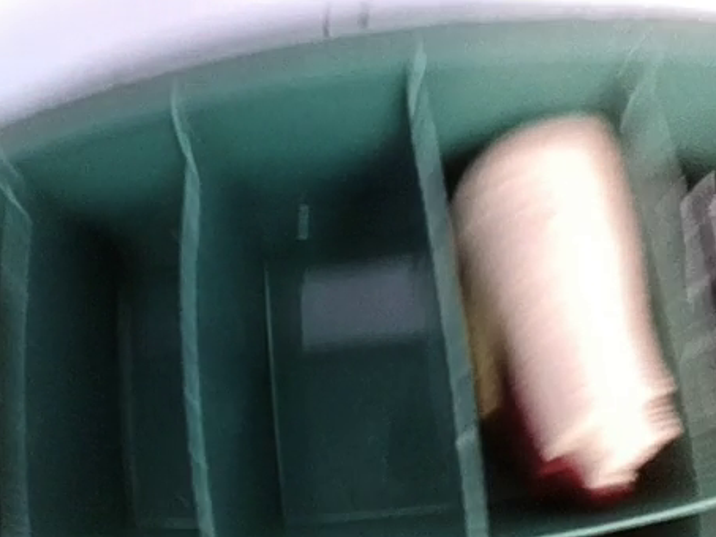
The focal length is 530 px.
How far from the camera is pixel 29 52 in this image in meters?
0.23

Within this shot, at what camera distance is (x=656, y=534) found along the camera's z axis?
10.3 centimetres

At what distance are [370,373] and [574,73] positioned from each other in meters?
0.12

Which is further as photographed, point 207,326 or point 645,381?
point 207,326

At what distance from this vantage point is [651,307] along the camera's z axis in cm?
12.0

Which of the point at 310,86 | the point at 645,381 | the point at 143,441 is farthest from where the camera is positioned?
the point at 143,441

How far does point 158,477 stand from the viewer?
0.18 meters

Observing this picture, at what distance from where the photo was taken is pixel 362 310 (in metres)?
0.19

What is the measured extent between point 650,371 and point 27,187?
7.05 inches

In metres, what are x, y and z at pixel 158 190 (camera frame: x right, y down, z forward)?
(-0.064, -0.026, 0.163)

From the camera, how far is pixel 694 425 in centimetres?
10.7

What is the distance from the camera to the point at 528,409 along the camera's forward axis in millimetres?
116

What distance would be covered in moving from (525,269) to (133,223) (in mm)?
133

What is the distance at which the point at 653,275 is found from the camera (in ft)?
0.40

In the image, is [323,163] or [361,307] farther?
[361,307]

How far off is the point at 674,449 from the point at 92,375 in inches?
7.16

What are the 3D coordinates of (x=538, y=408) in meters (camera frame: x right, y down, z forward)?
(0.042, 0.031, 0.114)

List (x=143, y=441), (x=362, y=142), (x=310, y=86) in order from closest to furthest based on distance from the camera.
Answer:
(x=310, y=86) → (x=362, y=142) → (x=143, y=441)

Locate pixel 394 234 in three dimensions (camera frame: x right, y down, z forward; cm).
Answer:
(1.3, -1.2, 19.5)

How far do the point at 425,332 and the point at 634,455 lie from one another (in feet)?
0.30

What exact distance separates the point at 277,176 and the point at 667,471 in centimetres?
13.9

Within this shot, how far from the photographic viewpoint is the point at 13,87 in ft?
0.81

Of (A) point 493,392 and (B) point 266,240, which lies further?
(B) point 266,240
